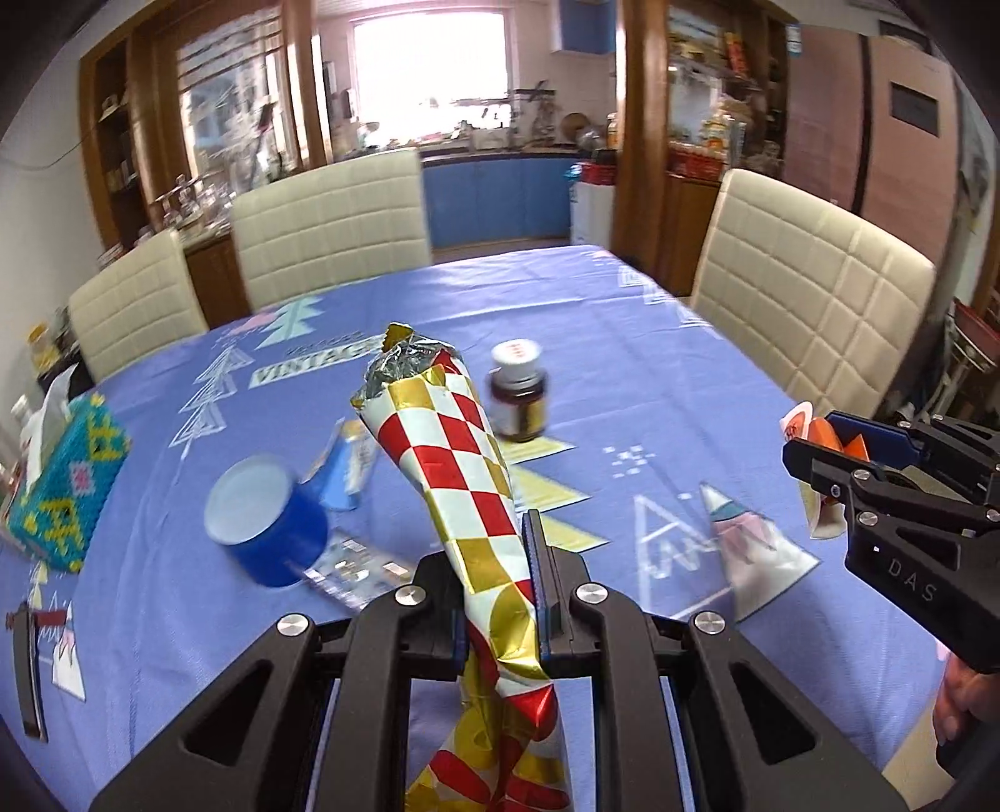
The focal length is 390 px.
[request] Does the blue cup need to be pushed right or left to be horizontally centred in the photo?
1) right
2) left
[reply] 1
[request] Is the brown bottle more than 20 millimeters in width?
1) No
2) Yes
[reply] 2
[request] Along the camera's depth axis, is the blue cup farther or closer than the wrapper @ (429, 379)?
1) closer
2) farther
[reply] 2
[request] in the picture, is the brown bottle down or up relative to the blue cup?
1) up
2) down
[reply] 1
[request] quick depth q: does the brown bottle need to go farther from the cam or closer to the cam to get to the wrapper?
1) farther
2) closer
[reply] 2
[request] Is the blue cup found to the left or right of the wrapper in this wrist-cam image?
1) left
2) right
[reply] 1
